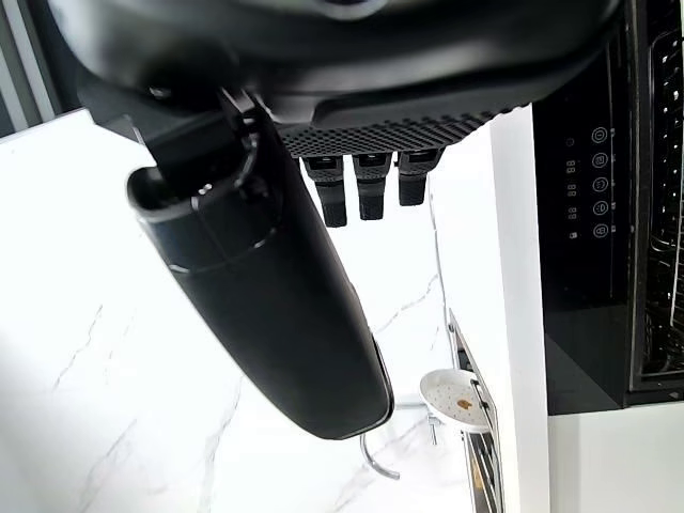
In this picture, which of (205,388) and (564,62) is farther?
(205,388)

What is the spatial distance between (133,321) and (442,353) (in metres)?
0.76

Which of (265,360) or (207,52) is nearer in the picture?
(207,52)

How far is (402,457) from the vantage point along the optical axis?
83.6 centimetres

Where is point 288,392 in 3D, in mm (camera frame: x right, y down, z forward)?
(-12, 30, 76)

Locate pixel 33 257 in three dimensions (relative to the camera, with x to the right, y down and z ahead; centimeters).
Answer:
(-70.8, -2.1, 75.1)

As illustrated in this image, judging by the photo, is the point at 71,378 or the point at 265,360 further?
the point at 71,378

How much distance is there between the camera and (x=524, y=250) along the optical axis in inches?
10.76

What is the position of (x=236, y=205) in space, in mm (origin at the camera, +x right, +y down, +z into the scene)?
(-17, -10, 52)

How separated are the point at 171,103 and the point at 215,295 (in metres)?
0.03

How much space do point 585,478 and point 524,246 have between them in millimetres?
307

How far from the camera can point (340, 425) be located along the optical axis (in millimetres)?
88

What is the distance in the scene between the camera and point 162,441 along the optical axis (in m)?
0.86

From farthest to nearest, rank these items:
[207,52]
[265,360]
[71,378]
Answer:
[71,378], [265,360], [207,52]

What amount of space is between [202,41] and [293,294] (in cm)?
4.2

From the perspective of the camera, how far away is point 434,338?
31.09 inches

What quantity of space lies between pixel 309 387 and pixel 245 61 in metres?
0.07

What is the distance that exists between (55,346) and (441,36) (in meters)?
1.06

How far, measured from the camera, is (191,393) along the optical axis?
82.8 cm

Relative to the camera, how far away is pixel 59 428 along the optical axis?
0.85 m

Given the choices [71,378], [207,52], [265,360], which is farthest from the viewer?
[71,378]

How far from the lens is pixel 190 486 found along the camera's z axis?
0.89 metres

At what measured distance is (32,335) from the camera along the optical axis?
78.9 centimetres
